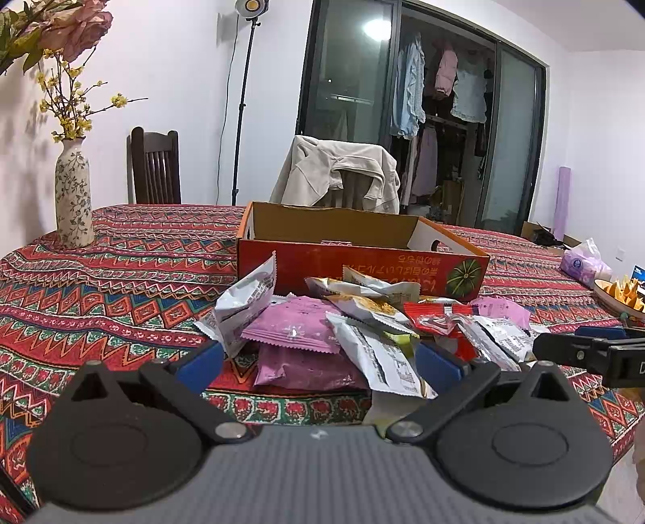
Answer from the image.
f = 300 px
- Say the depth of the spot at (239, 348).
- Approximately 0.24 m.
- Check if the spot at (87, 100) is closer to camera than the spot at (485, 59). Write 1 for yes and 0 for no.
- 1
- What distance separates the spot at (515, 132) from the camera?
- 2.18 m or so.
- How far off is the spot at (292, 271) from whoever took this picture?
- The camera is 0.32 m from the spot at (292, 271).
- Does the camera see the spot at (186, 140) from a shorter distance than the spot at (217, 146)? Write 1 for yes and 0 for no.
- 1
